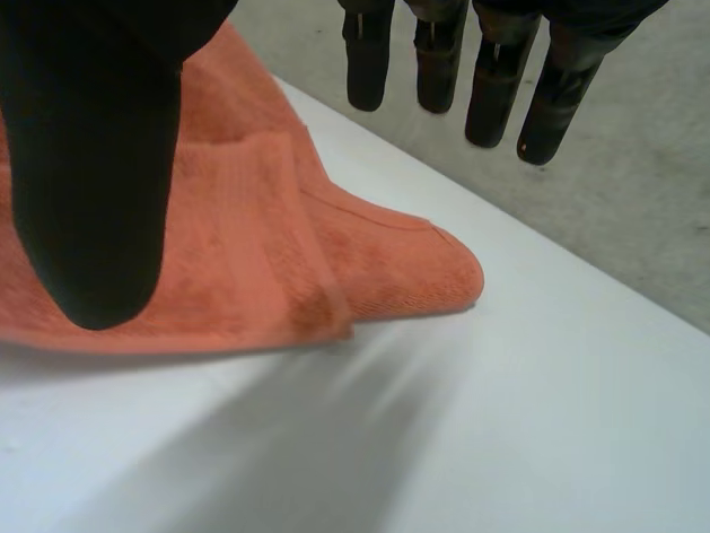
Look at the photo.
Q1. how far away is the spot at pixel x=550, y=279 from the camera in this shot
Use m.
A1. 0.531 m

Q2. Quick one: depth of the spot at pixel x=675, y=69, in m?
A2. 0.513 m

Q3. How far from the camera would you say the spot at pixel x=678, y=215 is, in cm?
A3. 55.3 cm

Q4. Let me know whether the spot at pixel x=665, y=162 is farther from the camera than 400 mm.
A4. yes

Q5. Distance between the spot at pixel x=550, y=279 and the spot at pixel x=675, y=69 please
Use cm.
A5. 28.2 cm

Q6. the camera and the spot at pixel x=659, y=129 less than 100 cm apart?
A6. yes

